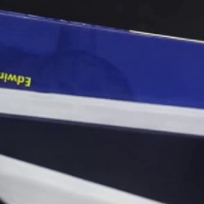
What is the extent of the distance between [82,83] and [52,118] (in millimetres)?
46

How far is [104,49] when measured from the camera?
0.725 ft

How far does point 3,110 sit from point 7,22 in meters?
0.06

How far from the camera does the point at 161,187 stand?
17.8 cm

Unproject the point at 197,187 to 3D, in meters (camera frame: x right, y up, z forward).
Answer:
(0.031, -0.028, 0.177)

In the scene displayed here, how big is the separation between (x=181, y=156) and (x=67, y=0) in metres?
0.12

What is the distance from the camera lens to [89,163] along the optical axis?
7.04 inches

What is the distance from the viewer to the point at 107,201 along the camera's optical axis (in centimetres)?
16.9

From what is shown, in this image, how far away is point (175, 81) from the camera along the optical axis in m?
0.22

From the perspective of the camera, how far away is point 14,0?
25.7 centimetres

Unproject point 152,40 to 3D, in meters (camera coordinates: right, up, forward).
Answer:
(0.021, 0.027, 0.219)

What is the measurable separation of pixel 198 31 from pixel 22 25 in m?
0.09

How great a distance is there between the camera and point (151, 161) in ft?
0.58

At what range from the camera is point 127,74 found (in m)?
0.22

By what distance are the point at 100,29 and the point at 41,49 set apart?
29 millimetres

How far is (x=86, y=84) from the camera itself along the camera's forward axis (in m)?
0.22

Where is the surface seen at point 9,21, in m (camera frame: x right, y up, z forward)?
(-0.043, 0.038, 0.222)
